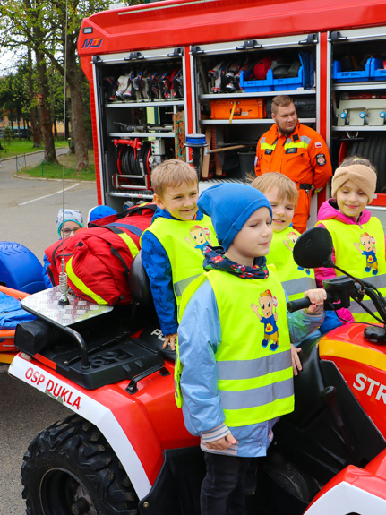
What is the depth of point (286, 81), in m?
5.820
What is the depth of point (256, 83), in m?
6.055
